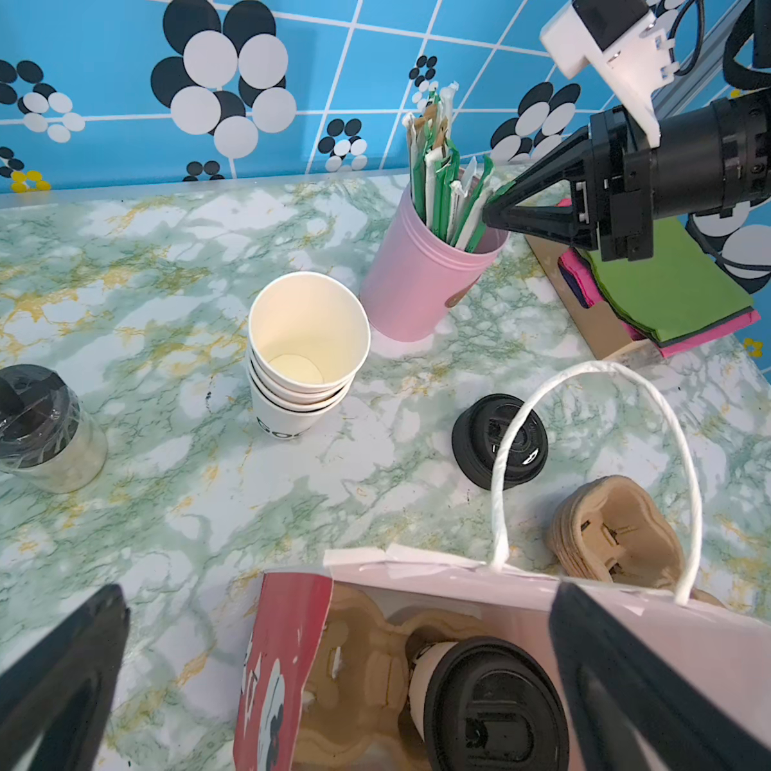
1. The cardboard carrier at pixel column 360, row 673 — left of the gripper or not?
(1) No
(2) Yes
(1)
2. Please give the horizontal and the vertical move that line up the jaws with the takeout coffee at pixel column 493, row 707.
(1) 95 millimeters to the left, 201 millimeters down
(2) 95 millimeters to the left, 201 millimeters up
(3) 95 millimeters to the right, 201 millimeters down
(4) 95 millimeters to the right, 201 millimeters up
(3)
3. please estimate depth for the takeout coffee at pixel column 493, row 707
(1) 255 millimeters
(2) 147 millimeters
(1)
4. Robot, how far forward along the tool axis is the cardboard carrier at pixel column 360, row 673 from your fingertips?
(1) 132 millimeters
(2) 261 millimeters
(1)
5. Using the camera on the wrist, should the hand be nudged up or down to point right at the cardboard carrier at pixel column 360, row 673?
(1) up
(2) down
(2)
